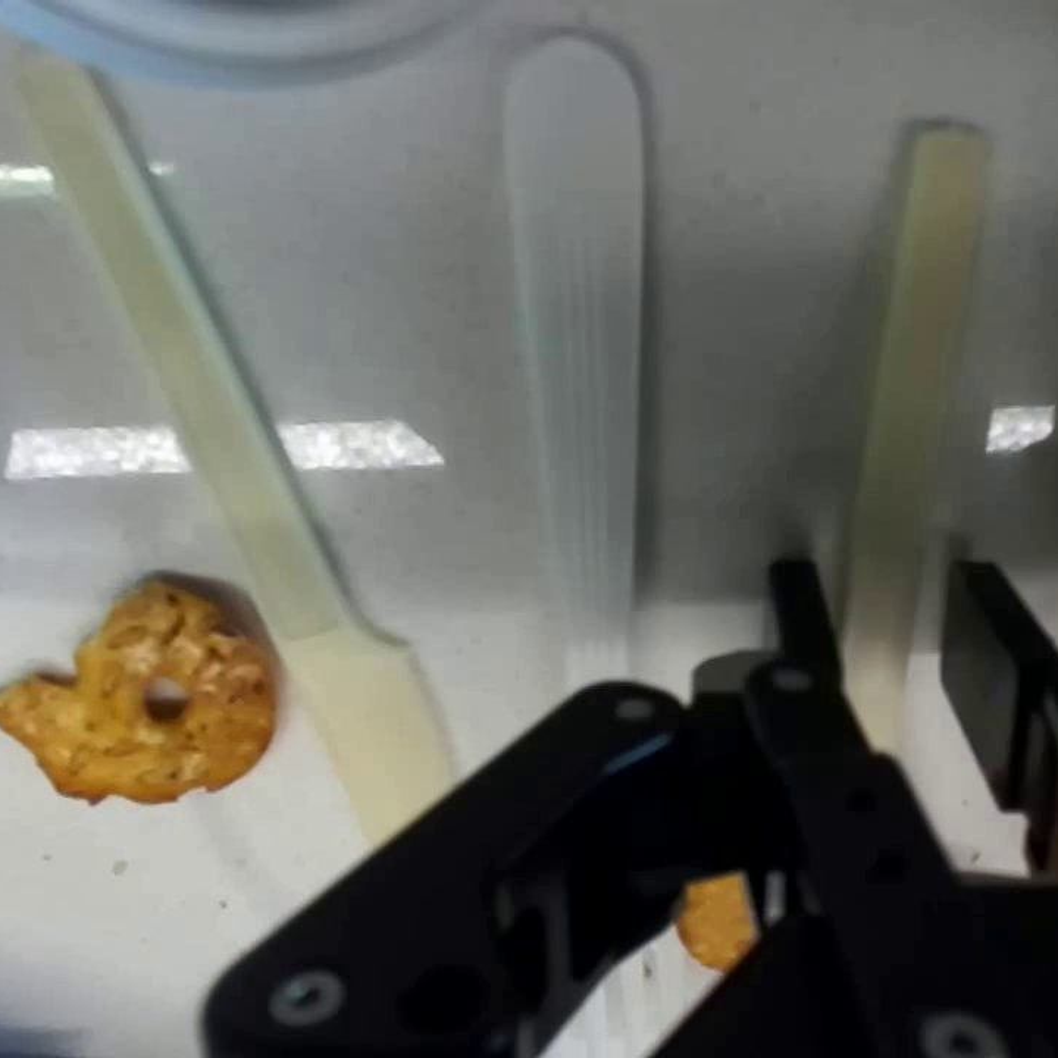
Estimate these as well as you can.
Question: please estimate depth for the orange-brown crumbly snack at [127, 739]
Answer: 16.1 cm

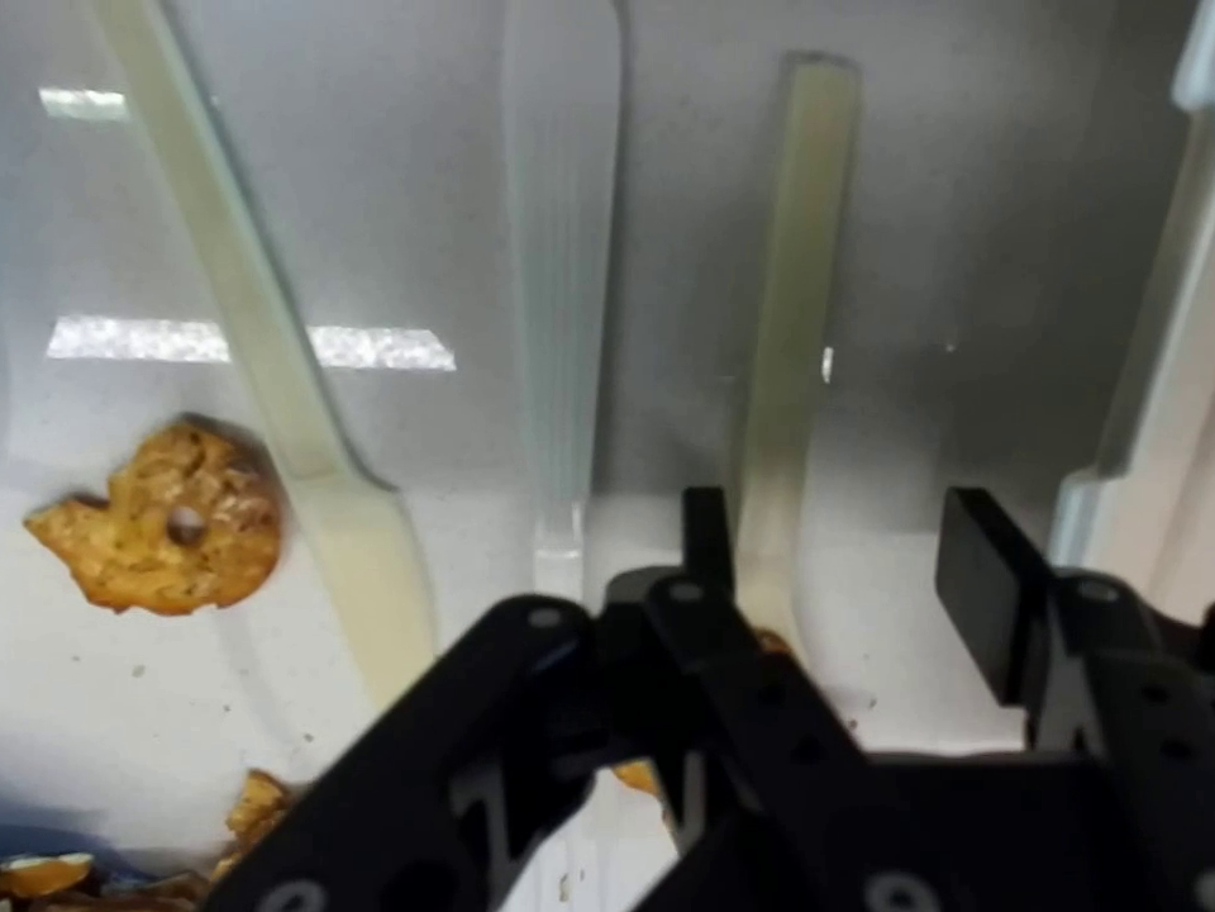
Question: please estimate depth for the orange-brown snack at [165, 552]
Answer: 16.1 cm

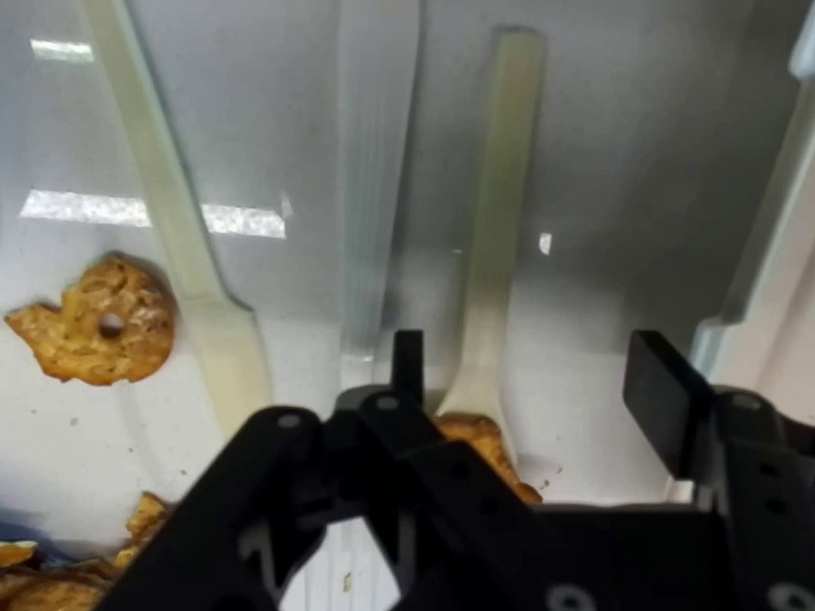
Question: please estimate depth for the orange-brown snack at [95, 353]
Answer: 16.3 cm

